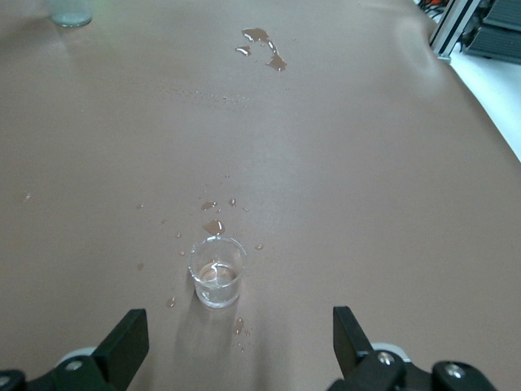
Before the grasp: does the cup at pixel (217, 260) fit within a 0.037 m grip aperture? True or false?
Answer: false
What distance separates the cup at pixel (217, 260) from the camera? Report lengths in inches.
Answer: 13 in
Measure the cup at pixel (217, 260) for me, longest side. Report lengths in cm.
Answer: 8 cm
